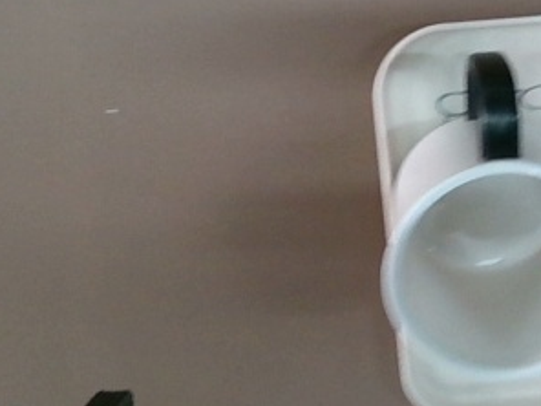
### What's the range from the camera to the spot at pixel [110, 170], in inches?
14.6 in

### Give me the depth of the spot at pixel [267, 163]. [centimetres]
35.7 cm

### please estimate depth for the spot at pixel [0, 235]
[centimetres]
39.3 cm

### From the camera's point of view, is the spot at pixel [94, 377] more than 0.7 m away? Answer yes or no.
no

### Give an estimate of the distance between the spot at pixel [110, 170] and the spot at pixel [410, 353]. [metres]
0.182 m

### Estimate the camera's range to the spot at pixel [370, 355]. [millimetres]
390 mm

